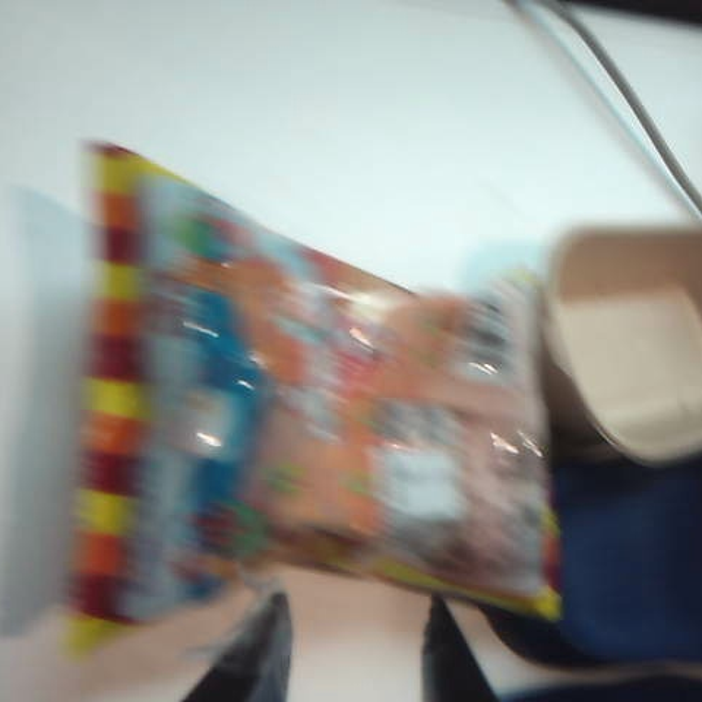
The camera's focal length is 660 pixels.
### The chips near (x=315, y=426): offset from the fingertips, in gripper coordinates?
You'd move 2.2 cm to the left, 3.3 cm down and 9.4 cm forward.

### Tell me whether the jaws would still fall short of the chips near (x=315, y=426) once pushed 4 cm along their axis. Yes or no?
yes

